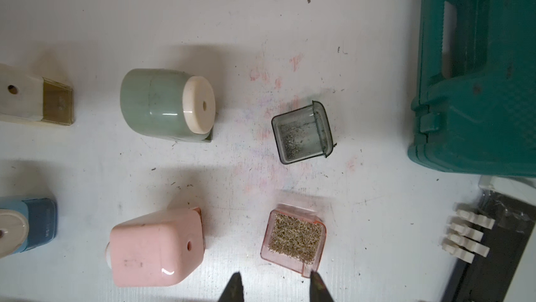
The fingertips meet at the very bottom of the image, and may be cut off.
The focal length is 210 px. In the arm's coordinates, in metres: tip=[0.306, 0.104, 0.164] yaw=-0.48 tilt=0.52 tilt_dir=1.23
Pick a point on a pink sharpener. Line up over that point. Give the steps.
Pink sharpener: at (156, 247)
Where the gripper would land: (284, 221)
Gap right in the picture ≈ -0.108 m
Gap up in the picture ≈ -0.009 m
Picture right, in the arm's axes = (cos(yaw), sin(yaw)) = (cos(-0.48), sin(-0.48)) = (0.887, -0.462)
Picture up, in the arm's axes = (-sin(yaw), cos(yaw)) = (0.462, 0.887)
Move = gap right · picture right + gap up · picture up = -0.108 · (0.887, -0.462) + (-0.009) · (0.462, 0.887) = (-0.100, 0.042) m
New position = tip + move = (0.306, 0.104) + (-0.100, 0.042) = (0.206, 0.146) m
Length of the move = √((-0.100)² + 0.042²) = 0.108 m
Already lined up (within 0.02 m)? 0.108 ≥ 0.02, so no
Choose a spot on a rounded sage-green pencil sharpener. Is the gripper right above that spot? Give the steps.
Rounded sage-green pencil sharpener: at (164, 104)
Where the gripper would land: (284, 221)
Gap right in the picture ≈ -0.099 m
Gap up in the picture ≈ 0.104 m
Picture right, in the arm's axes = (cos(yaw), sin(yaw)) = (cos(-0.48), sin(-0.48)) = (0.887, -0.462)
Picture up, in the arm's axes = (-sin(yaw), cos(yaw)) = (0.462, 0.887)
Move = gap right · picture right + gap up · picture up = -0.099 · (0.887, -0.462) + 0.104 · (0.462, 0.887) = (-0.040, 0.138) m
New position = tip + move = (0.306, 0.104) + (-0.040, 0.138) = (0.266, 0.242) m
Length of the move = √((-0.040)² + 0.138²) = 0.144 m
Lined up (within 0.02 m)? 0.144 ≥ 0.02, so no
